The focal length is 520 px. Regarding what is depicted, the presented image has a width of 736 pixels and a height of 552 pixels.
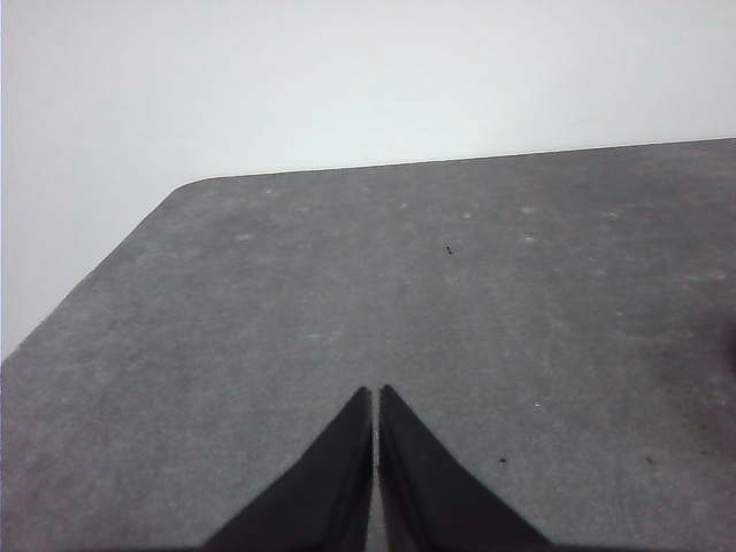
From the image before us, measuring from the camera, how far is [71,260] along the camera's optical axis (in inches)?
30.45

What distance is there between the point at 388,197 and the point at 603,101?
0.314 m

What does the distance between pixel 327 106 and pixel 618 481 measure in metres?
0.556

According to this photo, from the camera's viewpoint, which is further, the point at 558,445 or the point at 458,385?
the point at 458,385

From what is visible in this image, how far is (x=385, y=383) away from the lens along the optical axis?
1.077 ft

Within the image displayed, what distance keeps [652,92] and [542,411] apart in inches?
21.71

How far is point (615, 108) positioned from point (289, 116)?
16.66 inches

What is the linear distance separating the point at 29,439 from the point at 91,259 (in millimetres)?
528

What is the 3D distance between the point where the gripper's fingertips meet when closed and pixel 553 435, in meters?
0.192

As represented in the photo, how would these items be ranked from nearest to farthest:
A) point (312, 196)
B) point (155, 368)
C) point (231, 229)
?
point (155, 368) < point (231, 229) < point (312, 196)

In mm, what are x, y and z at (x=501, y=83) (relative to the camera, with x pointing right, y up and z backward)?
(158, 244, -662)

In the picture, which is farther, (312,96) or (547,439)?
(312,96)

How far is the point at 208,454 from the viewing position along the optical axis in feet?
0.945

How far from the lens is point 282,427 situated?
302mm

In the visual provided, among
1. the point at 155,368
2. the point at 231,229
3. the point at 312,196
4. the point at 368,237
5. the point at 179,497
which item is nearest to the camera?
the point at 179,497

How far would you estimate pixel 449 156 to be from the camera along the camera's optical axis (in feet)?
2.324

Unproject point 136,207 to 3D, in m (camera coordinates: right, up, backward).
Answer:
(-0.337, 0.097, -0.736)

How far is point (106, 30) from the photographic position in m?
0.627

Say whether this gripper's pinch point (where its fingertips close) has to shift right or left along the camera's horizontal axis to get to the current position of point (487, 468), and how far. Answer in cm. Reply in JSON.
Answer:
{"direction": "right", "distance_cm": 5.5}

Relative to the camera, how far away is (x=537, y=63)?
0.651 m

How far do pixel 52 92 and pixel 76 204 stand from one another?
0.492 feet

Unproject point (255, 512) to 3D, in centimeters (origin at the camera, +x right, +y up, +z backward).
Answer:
(-1.7, -3.3, -7.4)

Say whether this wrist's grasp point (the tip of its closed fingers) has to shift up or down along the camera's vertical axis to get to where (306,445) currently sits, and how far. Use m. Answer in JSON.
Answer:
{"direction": "down", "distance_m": 0.063}

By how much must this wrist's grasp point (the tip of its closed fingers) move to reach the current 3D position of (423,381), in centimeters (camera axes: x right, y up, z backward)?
(2.9, -3.6, -20.3)

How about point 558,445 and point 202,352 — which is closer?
point 558,445

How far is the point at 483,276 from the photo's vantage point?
0.434 m

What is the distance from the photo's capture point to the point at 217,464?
28.2cm
